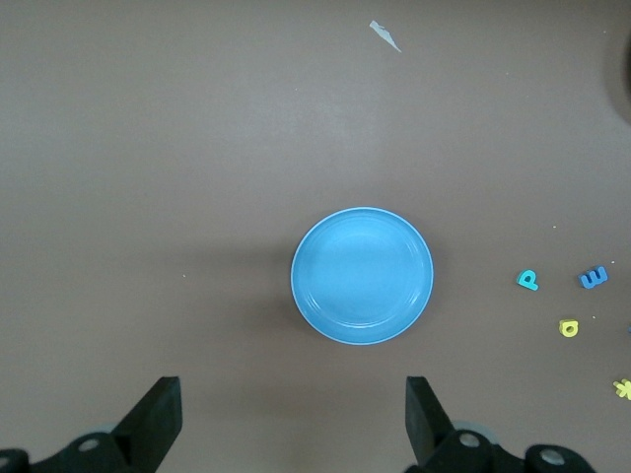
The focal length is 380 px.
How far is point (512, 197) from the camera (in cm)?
54.0
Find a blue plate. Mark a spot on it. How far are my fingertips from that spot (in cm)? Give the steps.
Where the fingertips would meet: pixel (294, 385), depth ~ 16.4 cm
Blue plate: pixel (362, 270), depth ~ 54.3 cm
Forward = object depth - fingertip depth = 54.3 - 16.4 = 37.9 cm
Right of the fingertips ~ 7.2 cm
Down from the fingertips ~ -2.0 cm
Straight-line distance = sqrt(forward**2 + right**2 + down**2) = sqrt(37.9**2 + 7.2**2 + (-2.0)**2) = 38.6 cm
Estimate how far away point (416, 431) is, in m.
0.14
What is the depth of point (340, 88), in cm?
51.0
